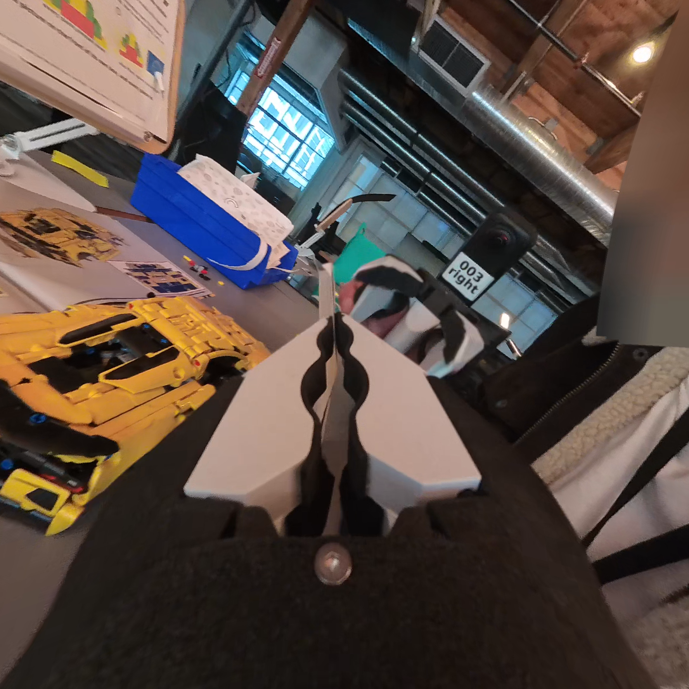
how far away is pixel (638, 465) from the camera in this shot
(in centimetres) A rough figure will do. Say it as you would aloud. Answer: Twenty-five centimetres.
What's the distance from my viewpoint to pixel (125, 397)? (in centimetres) A rough figure will do. Say it as you would aloud. Answer: Seventeen centimetres.
For this image, determine the depth of pixel (502, 30). (in centimetres) A rough figure will do. Say it as you would aloud. Answer: Three hundred twenty-three centimetres.
Pixel (441, 114) and pixel (564, 503): which of them is farther from the lens? Answer: Pixel (441, 114).
